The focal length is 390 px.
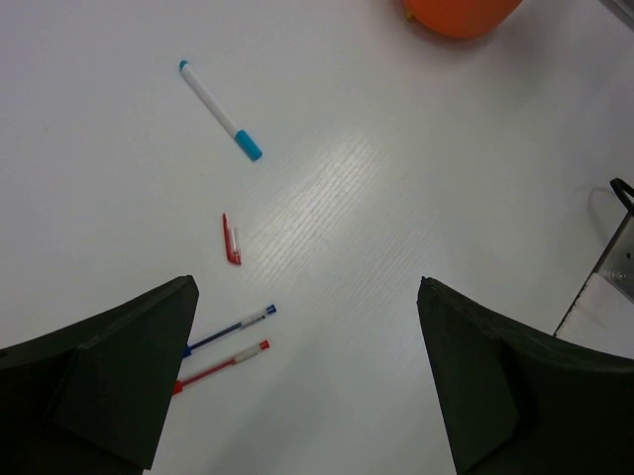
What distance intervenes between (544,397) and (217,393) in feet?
1.077

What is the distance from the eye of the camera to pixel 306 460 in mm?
349

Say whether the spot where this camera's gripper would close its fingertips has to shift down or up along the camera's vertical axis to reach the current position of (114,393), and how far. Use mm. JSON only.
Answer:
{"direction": "down", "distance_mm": 19}

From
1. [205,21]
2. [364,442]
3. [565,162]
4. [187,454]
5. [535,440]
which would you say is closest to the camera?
[535,440]

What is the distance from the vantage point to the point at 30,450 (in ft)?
0.226

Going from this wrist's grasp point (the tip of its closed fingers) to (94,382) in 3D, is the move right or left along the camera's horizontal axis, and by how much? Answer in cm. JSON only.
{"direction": "left", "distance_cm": 4.3}

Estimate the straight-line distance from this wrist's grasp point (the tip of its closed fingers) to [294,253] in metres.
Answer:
0.230

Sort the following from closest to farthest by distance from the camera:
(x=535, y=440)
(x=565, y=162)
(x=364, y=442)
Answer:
(x=535, y=440)
(x=364, y=442)
(x=565, y=162)

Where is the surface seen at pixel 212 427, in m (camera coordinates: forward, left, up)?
(0.340, 0.095, -0.167)

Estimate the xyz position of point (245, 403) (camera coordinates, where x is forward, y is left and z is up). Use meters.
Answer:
(0.348, 0.068, -0.149)

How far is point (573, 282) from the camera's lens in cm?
42.7

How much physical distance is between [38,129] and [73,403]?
0.373 meters

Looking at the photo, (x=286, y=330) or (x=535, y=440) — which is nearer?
(x=535, y=440)

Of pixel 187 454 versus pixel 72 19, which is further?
pixel 72 19

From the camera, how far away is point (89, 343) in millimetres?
84

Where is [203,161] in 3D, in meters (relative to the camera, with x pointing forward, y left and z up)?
(0.378, 0.114, 0.074)

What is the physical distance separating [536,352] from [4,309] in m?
0.402

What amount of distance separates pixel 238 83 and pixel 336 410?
0.336 m

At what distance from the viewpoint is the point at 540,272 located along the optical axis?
422 millimetres

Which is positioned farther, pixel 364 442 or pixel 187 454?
pixel 364 442

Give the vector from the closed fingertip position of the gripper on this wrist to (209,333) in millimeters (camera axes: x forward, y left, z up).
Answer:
(203, 94, -69)

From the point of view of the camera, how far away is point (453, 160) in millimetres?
426

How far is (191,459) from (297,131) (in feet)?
1.055

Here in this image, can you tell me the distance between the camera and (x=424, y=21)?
42.5 cm

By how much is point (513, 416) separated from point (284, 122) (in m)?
0.366

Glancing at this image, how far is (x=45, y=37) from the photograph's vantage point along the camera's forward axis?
37.0 cm

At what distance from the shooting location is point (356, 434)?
0.360 meters
